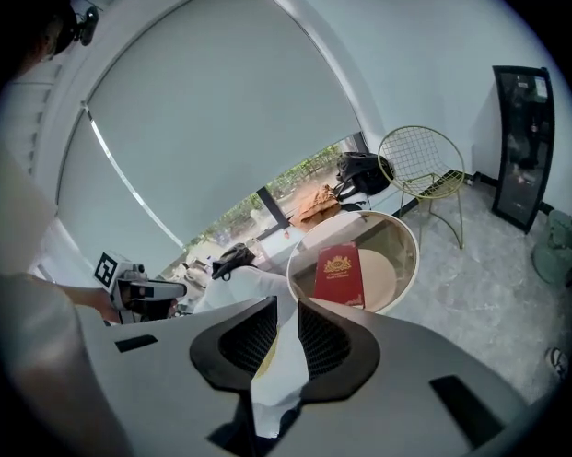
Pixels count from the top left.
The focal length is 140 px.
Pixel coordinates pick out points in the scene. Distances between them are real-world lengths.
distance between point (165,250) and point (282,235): 42.2 inches
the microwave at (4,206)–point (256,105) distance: no microwave in this image
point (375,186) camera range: 31.9 inches
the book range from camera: 18.4 inches
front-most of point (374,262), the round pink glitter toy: not in view
